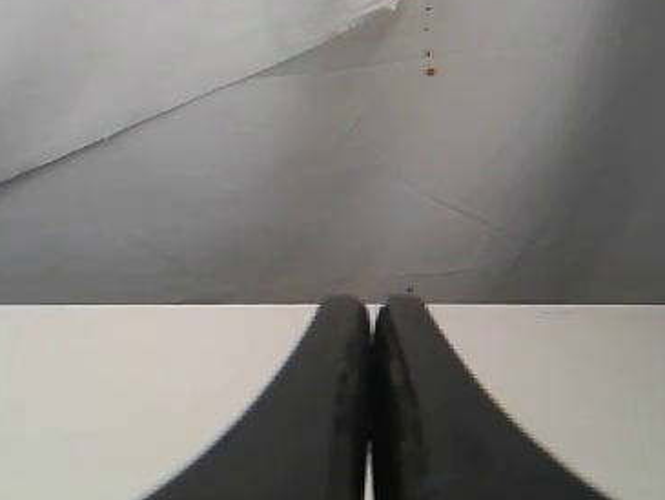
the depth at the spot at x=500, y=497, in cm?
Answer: About 7.1 centimeters
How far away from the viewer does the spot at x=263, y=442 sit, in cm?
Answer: About 8.1 centimeters
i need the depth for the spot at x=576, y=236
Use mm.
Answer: About 981 millimeters
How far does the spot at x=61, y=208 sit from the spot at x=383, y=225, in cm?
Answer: About 34.6 centimeters
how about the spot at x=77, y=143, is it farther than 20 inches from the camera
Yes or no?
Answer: Yes
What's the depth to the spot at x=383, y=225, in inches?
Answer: About 38.3 inches
